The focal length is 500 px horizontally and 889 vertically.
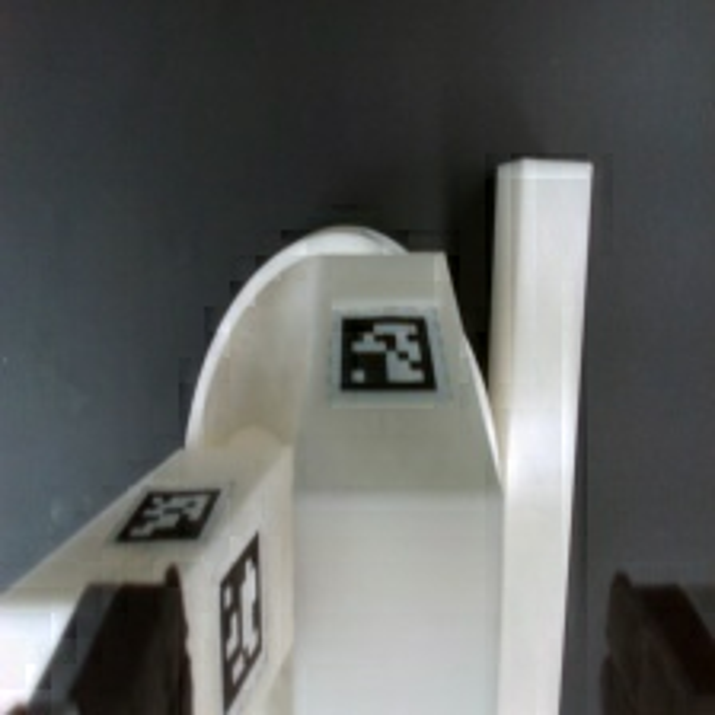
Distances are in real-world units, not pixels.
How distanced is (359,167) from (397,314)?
0.070 metres

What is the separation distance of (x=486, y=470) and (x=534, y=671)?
3.84 inches

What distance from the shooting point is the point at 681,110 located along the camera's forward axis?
17.9cm

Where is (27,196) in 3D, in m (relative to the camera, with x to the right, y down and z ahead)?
(-0.122, -0.032, 0.184)

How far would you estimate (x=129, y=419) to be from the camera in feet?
0.624

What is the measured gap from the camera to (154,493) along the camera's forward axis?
13.7 cm

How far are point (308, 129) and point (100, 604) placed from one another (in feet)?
0.416

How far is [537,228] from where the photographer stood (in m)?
0.153

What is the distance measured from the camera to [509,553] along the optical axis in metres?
0.162

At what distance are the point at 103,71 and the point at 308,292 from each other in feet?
0.283

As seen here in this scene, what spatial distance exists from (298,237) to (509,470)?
0.086m

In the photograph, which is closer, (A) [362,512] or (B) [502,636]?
(A) [362,512]

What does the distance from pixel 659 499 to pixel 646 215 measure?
61 millimetres

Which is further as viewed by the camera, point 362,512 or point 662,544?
point 662,544

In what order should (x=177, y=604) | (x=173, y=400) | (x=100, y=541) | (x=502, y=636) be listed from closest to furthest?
(x=177, y=604) < (x=100, y=541) < (x=502, y=636) < (x=173, y=400)

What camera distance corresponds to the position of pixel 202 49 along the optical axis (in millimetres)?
179

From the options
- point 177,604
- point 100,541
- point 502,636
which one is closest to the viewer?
point 177,604

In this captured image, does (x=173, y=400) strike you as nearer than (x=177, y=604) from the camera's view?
No

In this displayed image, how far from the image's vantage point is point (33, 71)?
0.180 meters

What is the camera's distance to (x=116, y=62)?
0.589 ft

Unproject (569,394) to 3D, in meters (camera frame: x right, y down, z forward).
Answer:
(0.064, 0.007, 0.157)

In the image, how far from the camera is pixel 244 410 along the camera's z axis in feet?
0.569

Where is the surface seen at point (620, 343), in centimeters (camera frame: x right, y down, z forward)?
(9.5, -0.2, 18.7)
